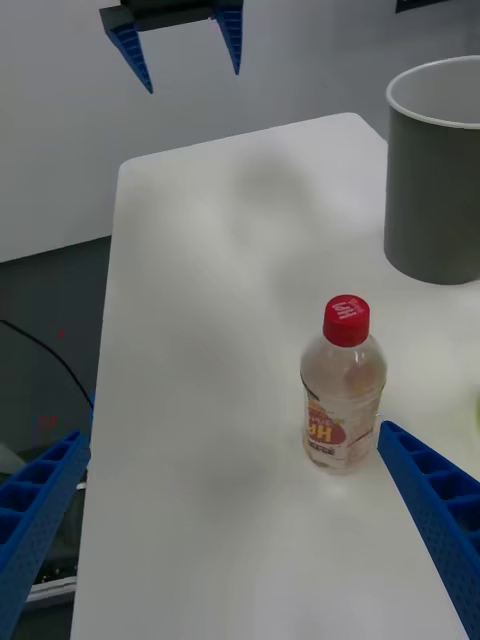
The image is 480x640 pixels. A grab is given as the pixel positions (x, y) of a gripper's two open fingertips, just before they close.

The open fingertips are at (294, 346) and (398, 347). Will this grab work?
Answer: Yes

